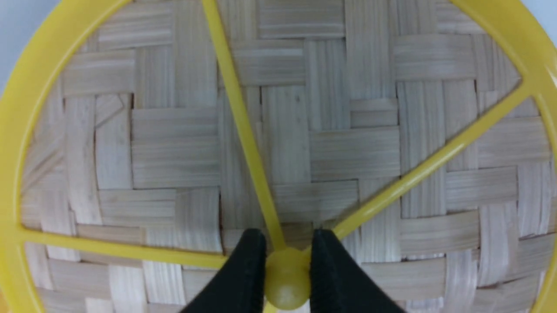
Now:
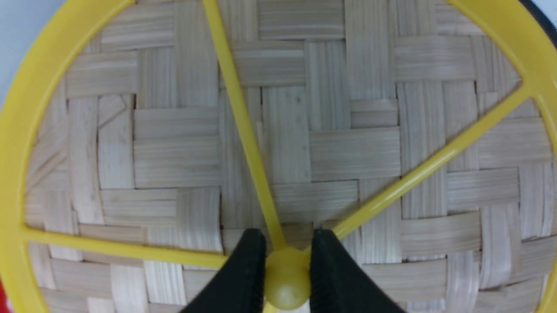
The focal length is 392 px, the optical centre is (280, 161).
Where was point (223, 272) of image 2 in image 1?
on the gripper
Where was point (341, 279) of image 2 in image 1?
on the gripper
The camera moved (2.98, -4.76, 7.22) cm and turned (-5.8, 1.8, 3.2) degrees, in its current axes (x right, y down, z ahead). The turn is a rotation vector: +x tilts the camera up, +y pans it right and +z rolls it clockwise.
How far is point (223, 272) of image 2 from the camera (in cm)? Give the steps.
Match in image 1: it moves with the camera, so can't triangulate
Depth ≈ 8.9 cm
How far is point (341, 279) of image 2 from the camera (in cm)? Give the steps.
Match in image 1: it moves with the camera, so can't triangulate
Depth ≈ 8.6 cm
